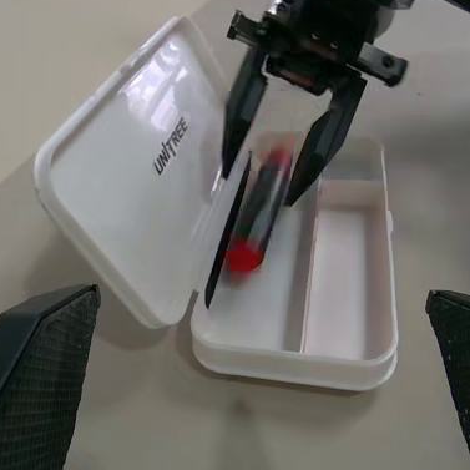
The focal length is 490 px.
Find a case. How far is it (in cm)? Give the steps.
Pixel: (129, 180)
Edge pixels: (75, 113), (395, 323)
Span in pixels = sqrt((395 - 75)**2 + (323 - 113)**2) = 383 px
Real span ~ 15.0 cm
Depth = focal length * real span / span in pixels = 490 * 15.0 / 383 = 19.2 cm
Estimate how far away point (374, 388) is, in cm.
19.8
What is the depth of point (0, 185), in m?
0.337
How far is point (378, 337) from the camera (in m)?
0.205
